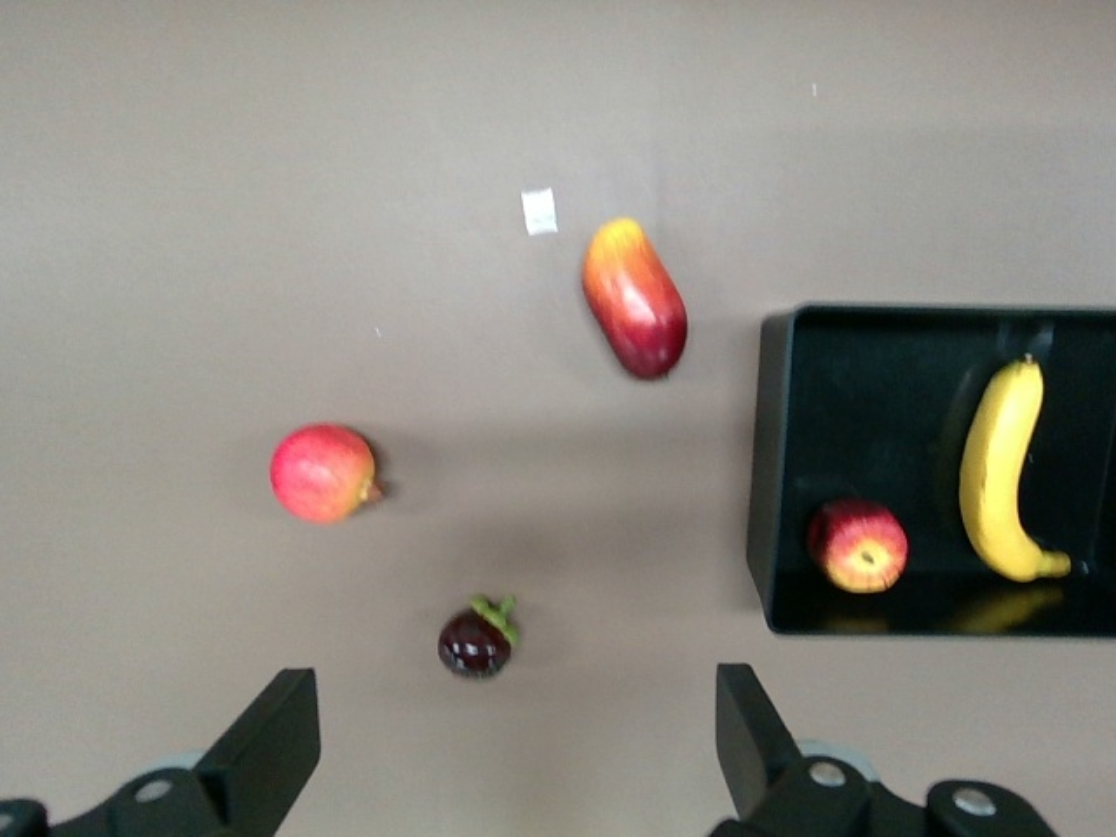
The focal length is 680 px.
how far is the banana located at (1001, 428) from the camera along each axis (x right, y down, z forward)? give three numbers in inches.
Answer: (13.5, 0.1, 20.6)
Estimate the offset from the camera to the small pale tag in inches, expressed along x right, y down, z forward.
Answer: (-0.7, -6.4, 20.8)
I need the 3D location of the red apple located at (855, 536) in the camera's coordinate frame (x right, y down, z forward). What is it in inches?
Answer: (8.8, 3.3, 20.3)
